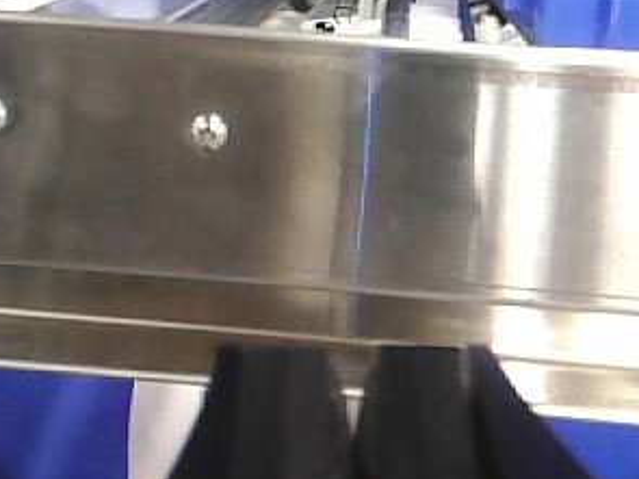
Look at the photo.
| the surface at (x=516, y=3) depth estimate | 369 mm |
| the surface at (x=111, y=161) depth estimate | 269 mm |
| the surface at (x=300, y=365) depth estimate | 108 mm |
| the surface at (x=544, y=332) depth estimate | 274 mm |
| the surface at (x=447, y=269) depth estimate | 270 mm |
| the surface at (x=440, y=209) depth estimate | 265 mm |
